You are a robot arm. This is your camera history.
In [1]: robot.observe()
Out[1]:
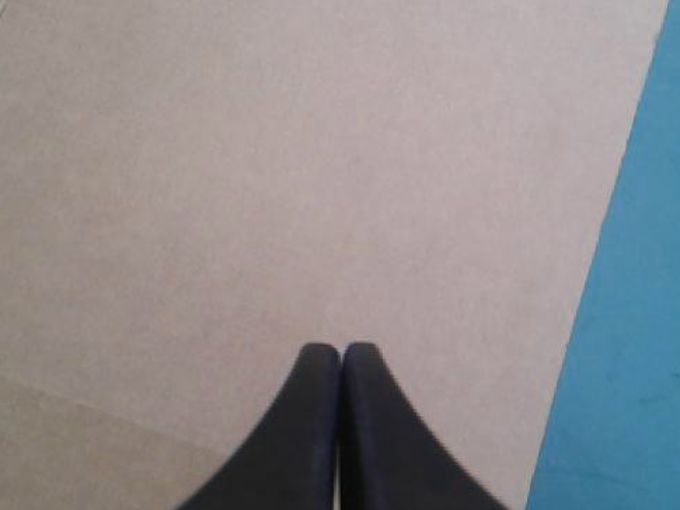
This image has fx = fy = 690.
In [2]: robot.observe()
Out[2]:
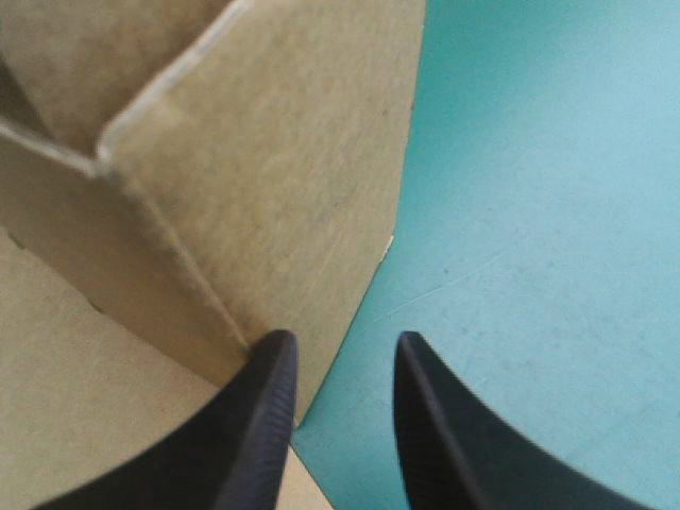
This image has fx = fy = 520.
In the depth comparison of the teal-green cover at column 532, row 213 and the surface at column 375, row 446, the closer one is the surface at column 375, row 446.
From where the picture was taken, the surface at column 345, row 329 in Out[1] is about 29.7 centimetres away.
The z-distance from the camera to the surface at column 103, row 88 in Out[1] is 30.4 centimetres.
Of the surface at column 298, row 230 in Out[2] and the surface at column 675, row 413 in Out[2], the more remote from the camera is the surface at column 675, row 413 in Out[2].
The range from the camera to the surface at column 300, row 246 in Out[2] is 12.0 centimetres.
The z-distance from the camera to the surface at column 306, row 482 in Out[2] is 20.9 centimetres.
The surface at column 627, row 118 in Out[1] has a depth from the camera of 31.5 centimetres.
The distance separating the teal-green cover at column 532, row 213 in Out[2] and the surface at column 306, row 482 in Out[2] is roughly 15.6 centimetres.
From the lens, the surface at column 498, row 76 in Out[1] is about 31.4 centimetres away.
